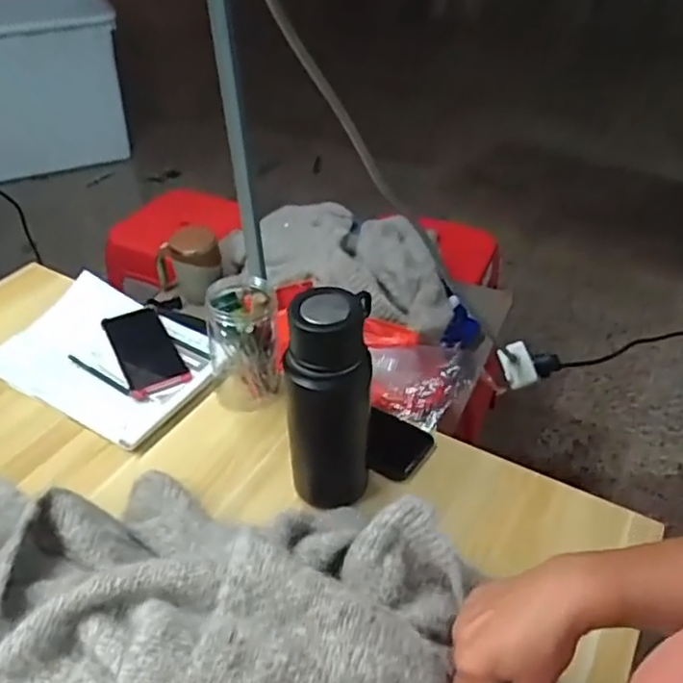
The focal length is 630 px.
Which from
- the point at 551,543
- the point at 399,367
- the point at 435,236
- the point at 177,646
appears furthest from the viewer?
the point at 435,236

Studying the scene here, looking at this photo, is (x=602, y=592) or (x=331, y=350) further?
(x=331, y=350)

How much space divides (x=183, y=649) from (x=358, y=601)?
0.113 m

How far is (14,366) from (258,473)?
385mm

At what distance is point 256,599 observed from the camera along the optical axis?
1.360ft

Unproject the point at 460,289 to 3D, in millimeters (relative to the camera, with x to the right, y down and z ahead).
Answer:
(232, -102, 1241)

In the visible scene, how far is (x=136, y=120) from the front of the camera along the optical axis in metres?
2.653

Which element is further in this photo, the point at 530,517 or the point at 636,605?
the point at 530,517

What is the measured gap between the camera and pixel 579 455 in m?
1.632

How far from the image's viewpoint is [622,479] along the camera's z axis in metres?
1.580

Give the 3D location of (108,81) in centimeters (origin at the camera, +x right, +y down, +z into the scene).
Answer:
(-95.3, -106.3, 259.3)

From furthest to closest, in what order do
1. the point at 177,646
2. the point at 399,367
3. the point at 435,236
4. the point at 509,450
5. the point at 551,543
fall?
the point at 509,450
the point at 435,236
the point at 399,367
the point at 551,543
the point at 177,646

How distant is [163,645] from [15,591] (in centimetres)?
24.8

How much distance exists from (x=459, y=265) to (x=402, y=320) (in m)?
0.561

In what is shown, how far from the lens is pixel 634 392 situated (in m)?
1.732

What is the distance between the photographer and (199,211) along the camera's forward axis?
1.519 m

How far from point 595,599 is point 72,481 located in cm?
59.0

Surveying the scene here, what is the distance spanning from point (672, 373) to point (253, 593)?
5.468ft

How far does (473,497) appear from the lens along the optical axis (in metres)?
0.698

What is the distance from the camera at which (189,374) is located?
32.34 inches

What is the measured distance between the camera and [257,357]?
750 millimetres

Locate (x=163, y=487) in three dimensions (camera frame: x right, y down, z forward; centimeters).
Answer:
(-19.0, 15.5, 67.5)

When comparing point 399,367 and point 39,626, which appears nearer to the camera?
point 39,626
